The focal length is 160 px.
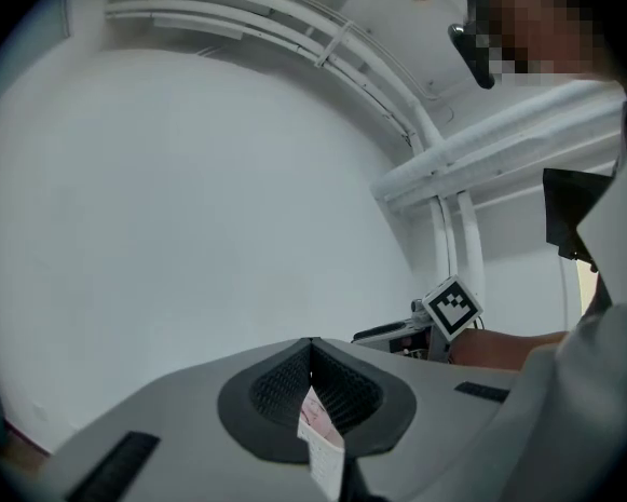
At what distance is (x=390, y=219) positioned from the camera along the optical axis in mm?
1040

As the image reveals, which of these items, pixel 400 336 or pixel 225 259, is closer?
pixel 400 336

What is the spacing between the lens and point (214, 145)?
540mm

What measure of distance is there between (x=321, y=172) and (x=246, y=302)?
70.3 cm

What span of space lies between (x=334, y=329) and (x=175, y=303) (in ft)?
2.029

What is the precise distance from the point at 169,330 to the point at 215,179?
544 mm

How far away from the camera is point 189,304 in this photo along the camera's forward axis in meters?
0.424

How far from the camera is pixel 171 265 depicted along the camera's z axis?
16.32 inches

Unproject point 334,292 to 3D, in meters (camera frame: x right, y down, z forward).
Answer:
(0.092, 0.183, 0.708)

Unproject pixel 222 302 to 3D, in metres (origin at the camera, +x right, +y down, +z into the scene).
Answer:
(-0.299, 0.170, 0.480)

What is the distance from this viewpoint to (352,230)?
831 millimetres

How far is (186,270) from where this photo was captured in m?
0.437

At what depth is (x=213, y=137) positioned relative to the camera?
1.773ft

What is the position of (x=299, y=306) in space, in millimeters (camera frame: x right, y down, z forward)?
(-55, 216, 615)

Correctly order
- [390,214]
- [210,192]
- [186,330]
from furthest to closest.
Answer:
1. [390,214]
2. [210,192]
3. [186,330]

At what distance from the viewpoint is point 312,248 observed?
27.15 inches

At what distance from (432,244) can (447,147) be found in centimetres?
67.3

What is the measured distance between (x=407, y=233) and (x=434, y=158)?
23.03 inches

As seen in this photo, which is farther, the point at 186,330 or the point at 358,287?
the point at 358,287

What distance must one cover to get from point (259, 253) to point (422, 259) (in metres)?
1.128

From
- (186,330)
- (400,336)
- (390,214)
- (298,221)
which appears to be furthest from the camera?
(390,214)

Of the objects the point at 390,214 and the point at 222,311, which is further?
the point at 390,214

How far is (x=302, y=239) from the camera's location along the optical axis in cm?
67.4
